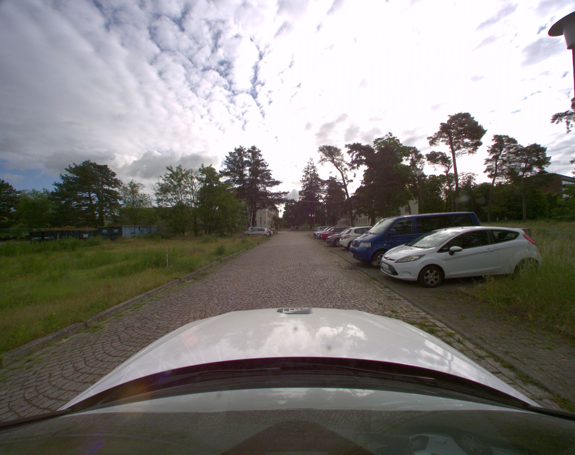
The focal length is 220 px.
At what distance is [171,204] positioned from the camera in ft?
99.6

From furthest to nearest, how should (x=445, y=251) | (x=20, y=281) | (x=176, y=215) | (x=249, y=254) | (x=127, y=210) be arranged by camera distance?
1. (x=127, y=210)
2. (x=176, y=215)
3. (x=249, y=254)
4. (x=20, y=281)
5. (x=445, y=251)

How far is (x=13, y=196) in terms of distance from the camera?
61.2m

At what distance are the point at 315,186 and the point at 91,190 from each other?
60383 millimetres

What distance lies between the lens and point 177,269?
7.66 metres

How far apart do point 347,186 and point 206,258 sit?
4241cm

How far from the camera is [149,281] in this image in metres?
6.16

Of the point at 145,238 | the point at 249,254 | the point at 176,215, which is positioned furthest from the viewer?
the point at 176,215

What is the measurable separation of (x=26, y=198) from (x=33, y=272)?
7229 cm

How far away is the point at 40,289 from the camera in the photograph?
16.8 feet

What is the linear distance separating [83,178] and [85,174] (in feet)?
3.76

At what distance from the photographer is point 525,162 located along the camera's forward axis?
44699 millimetres

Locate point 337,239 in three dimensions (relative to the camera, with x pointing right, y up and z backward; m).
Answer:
(3.52, -0.99, -16.36)

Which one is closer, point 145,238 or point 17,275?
point 17,275

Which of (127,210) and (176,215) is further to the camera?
(127,210)

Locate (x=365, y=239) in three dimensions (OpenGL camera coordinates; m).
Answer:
(2.84, -0.48, -8.22)

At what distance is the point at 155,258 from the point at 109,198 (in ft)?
200

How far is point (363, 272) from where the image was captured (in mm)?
7514

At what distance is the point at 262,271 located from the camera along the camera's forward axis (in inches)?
289

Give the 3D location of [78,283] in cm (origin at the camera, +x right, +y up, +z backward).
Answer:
(-576, -152, -582)

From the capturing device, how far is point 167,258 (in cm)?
847

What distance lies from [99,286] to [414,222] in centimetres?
1005

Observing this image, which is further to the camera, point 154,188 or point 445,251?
point 154,188
